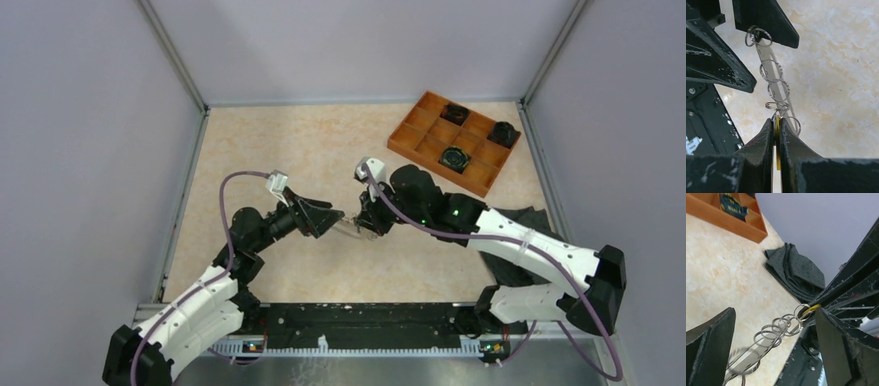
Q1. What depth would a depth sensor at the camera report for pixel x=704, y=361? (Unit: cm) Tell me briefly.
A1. About 8.5 centimeters.

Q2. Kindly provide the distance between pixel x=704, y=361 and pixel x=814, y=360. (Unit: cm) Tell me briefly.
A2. That's roughly 46.7 centimeters.

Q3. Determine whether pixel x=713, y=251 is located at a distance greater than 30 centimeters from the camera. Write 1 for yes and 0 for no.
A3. 1

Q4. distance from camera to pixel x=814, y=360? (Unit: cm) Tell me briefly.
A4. Around 50.1 centimeters.

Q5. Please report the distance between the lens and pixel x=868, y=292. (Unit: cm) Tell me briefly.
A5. The camera is 15.7 centimeters from pixel x=868, y=292.

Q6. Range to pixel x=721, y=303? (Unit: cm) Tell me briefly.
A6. Roughly 37.4 centimeters from the viewpoint.

